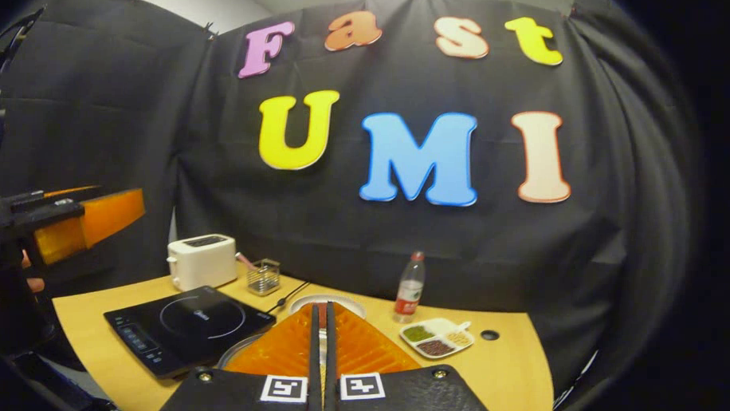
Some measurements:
The white toaster seen at <202, 259> is how far from the camera? Measure in m. A rough figure will do. Answer in JSON.
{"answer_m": 0.60}
The cooktop seen at <189, 324> is how far from the camera? Measure in m. A rough figure will do. Answer in JSON.
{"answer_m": 0.38}
The spot at pixel <103, 156> is how far from the camera? Measure in m. A rough figure will do. Answer in JSON.
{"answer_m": 0.73}
The spot at pixel <496, 274> is how far from the camera? Measure in m. A rough figure will do. Answer in JSON.
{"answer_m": 0.65}
The spot at pixel <182, 334> is how far from the camera? Measure in m. A rough figure will do. Answer in JSON.
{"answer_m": 0.34}
